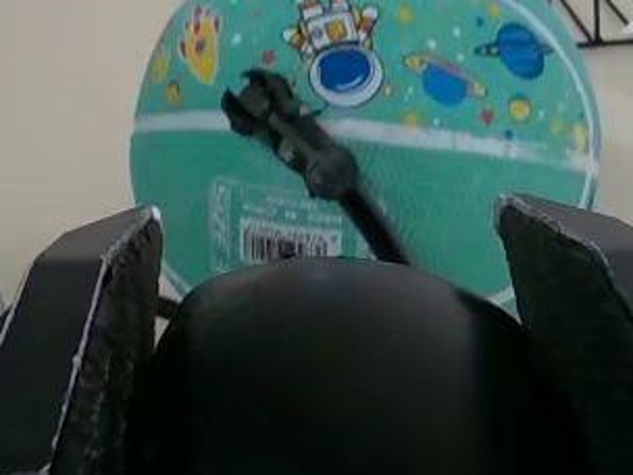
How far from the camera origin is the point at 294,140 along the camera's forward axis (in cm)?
22.8

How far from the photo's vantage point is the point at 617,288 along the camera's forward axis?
0.235ft

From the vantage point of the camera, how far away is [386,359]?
0.077 m

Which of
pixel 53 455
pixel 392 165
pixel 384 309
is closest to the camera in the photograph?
pixel 53 455

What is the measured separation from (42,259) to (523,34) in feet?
0.697

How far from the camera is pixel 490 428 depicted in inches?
2.99

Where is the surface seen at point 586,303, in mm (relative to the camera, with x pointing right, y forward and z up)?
(24, 77, -6)

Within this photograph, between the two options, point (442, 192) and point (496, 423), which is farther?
point (442, 192)

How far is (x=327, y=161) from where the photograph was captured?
22.6cm

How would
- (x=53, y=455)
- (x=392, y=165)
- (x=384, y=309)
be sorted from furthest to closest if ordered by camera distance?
(x=392, y=165), (x=384, y=309), (x=53, y=455)

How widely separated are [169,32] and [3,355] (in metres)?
0.230

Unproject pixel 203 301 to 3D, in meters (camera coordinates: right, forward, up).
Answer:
(-0.012, 0.083, -0.006)

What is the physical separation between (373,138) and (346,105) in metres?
0.013

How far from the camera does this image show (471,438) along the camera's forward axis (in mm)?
74

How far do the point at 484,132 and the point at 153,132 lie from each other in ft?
0.350

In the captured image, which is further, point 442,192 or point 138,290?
point 442,192

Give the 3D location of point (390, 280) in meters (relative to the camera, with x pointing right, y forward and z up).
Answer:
(0.007, 0.085, -0.004)

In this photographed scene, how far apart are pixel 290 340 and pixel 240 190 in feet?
0.573

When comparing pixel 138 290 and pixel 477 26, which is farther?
pixel 477 26

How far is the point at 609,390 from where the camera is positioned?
0.238 feet

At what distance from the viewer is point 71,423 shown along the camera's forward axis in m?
0.062

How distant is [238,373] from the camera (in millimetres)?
75
